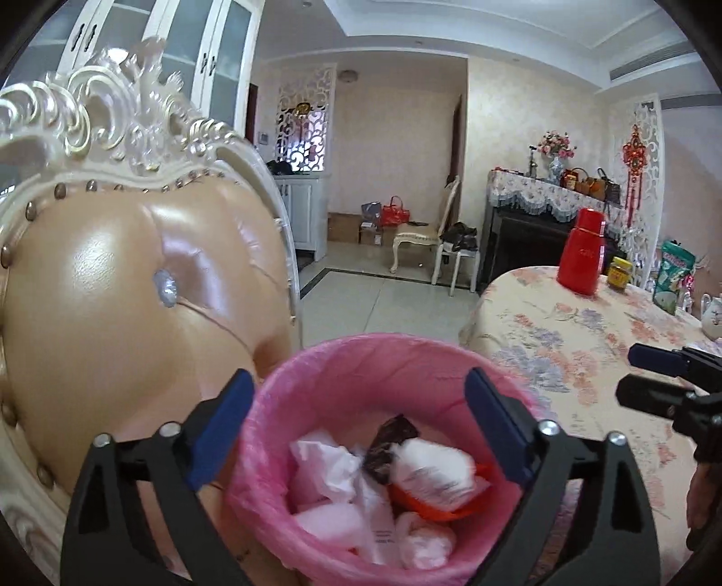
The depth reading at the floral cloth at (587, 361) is thirty-one centimetres.
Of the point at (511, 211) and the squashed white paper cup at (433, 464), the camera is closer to the squashed white paper cup at (433, 464).
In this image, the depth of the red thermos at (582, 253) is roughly fifty-six centimetres.
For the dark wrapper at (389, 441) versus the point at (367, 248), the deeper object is the point at (367, 248).
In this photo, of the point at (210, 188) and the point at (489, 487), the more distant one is the point at (210, 188).
